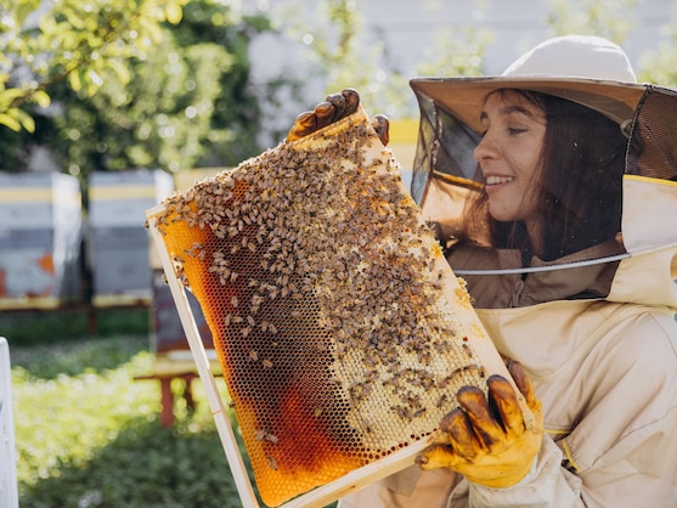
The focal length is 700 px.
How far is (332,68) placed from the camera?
9.56m

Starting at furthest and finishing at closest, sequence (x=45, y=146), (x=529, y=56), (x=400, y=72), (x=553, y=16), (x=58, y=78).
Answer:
1. (x=400, y=72)
2. (x=45, y=146)
3. (x=553, y=16)
4. (x=58, y=78)
5. (x=529, y=56)

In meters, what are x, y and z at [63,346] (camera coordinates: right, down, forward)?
(-3.89, 1.32, 9.97)

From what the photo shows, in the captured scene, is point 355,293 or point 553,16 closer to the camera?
point 355,293

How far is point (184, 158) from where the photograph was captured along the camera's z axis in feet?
36.5

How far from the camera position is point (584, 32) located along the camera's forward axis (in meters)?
8.77

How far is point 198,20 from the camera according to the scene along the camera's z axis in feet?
44.3

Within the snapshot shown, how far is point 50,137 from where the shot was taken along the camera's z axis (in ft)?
39.7

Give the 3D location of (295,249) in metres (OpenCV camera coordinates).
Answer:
(-0.11, -0.01, 1.84)

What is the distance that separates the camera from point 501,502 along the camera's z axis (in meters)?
1.71

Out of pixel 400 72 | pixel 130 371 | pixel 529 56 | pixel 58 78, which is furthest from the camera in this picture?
pixel 400 72

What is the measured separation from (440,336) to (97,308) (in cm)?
878

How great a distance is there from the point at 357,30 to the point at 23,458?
24.1 feet

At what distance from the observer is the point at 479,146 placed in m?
2.08

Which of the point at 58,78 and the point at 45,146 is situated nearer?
the point at 58,78

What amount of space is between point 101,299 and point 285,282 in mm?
8376

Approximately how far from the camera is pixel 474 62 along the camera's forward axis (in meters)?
7.83

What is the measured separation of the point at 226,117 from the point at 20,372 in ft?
23.7

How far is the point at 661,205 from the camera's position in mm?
1745

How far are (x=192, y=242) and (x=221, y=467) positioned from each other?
356 centimetres

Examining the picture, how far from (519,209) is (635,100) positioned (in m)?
0.40

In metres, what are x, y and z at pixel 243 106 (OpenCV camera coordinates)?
(-1.97, -3.06, 14.57)

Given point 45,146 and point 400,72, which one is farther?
point 400,72
